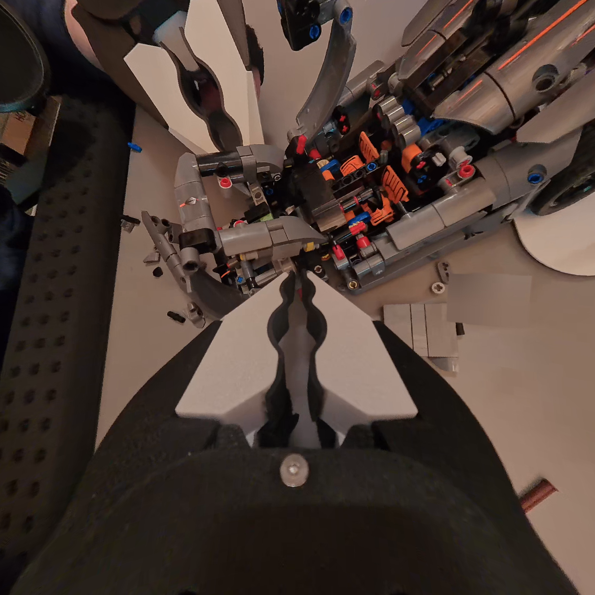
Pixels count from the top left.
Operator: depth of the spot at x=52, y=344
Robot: Roughly 21.3 centimeters.
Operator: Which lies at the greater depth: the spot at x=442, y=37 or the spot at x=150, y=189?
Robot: The spot at x=150, y=189.
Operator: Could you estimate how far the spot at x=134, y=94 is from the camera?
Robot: Roughly 15.6 centimeters.
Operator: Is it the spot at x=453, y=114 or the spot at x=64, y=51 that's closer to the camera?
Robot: The spot at x=453, y=114.
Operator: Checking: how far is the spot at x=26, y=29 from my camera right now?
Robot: Roughly 20.9 centimeters.
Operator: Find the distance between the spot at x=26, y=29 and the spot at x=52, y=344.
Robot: Roughly 26.5 centimeters.
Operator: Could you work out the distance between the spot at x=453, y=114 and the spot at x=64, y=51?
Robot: Roughly 35.7 centimeters.
